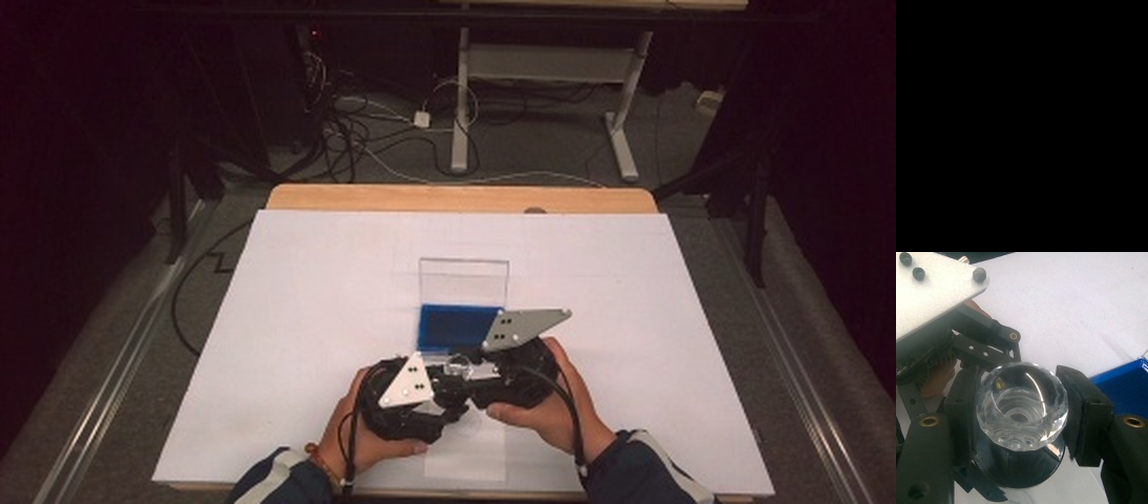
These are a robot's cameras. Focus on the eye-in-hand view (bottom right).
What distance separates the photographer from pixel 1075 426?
0.084 m

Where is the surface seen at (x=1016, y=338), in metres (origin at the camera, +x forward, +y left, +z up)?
(0.149, 0.004, 0.026)

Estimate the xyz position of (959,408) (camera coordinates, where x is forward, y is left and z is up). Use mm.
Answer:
(72, 20, -10)

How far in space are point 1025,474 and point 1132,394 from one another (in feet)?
0.565

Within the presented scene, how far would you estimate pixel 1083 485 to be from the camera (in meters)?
0.189

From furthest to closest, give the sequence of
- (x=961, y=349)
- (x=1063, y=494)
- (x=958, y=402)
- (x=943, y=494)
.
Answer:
(x=1063, y=494), (x=961, y=349), (x=958, y=402), (x=943, y=494)

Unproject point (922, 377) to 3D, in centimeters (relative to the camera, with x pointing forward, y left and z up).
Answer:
(13.6, 6.1, 0.0)

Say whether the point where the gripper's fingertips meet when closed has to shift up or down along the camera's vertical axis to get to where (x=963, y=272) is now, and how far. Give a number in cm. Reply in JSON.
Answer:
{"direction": "up", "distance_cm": 4.7}

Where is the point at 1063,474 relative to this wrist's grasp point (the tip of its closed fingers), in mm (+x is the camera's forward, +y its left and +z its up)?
(81, -36, -74)

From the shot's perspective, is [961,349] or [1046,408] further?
[961,349]

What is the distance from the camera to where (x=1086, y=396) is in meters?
0.080

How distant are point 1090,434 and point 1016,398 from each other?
2.9cm

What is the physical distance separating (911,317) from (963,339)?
6.1cm

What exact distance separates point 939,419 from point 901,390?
0.226 ft

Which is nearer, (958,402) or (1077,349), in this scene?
(958,402)

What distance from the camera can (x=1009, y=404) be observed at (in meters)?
0.087

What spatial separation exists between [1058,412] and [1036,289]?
0.319 metres

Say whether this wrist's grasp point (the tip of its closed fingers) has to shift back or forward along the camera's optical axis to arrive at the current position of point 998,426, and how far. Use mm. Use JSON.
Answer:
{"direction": "back", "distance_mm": 31}

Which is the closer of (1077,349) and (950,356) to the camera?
(950,356)

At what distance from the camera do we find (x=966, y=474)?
12.4 centimetres

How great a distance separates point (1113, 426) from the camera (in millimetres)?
73

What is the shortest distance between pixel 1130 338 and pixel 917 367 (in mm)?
257

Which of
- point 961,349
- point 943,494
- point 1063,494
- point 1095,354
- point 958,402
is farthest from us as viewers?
point 1095,354

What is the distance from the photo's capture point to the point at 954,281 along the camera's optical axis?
84 millimetres

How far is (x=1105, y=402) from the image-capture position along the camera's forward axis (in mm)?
77

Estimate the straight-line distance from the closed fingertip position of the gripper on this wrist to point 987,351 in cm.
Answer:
4.4

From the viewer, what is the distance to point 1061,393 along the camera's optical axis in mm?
87
